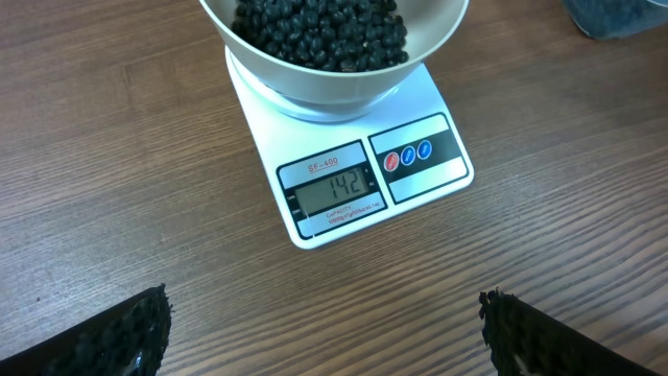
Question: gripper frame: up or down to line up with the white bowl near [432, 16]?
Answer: Move up.

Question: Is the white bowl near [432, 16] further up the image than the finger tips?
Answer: Yes.

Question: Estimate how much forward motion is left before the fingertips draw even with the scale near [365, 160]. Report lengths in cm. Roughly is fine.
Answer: About 17 cm along the axis.

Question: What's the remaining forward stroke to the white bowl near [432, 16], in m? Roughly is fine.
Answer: 0.19 m.

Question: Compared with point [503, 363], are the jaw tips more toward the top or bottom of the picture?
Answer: The jaw tips are closer to the top edge than point [503, 363].

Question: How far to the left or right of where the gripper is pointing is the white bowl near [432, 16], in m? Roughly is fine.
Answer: Best guess: 0.07 m right.

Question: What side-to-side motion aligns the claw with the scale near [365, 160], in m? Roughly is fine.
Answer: Just about 0.02 m right.

